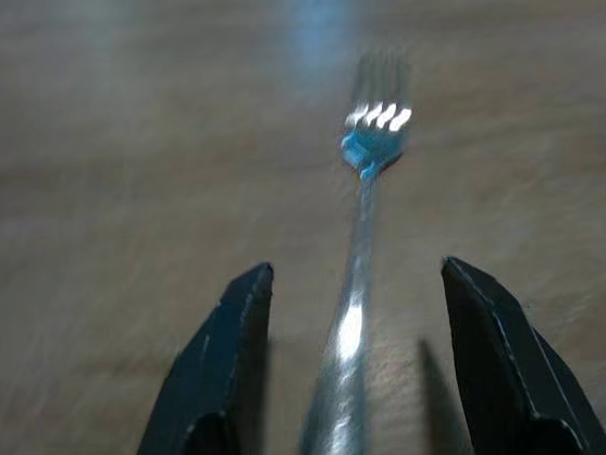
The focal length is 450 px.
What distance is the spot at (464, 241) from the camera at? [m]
0.142 m
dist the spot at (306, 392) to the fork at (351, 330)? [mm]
21 mm
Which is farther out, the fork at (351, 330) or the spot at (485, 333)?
the fork at (351, 330)
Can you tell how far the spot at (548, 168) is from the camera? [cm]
16.0 cm
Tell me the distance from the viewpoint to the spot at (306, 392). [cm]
11.4 cm
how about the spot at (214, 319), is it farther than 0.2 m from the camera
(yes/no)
no
